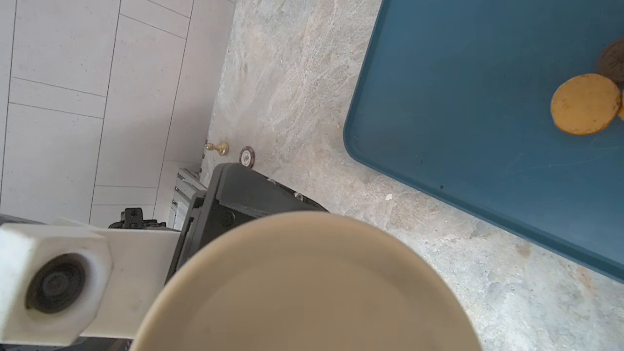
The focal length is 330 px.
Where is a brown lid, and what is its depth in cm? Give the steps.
Position in the image: (308, 342)
Opposite edges: (138, 332), (474, 332)
Apparent size = 474 - 138 = 336 px
Physical size ≈ 7.2 cm
Distance = focal length * physical size / apparent size = 330 * 7.2 / 336 = 7.1 cm
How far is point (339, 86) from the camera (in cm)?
44.0
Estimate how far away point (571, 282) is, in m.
0.267
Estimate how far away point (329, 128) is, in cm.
45.0
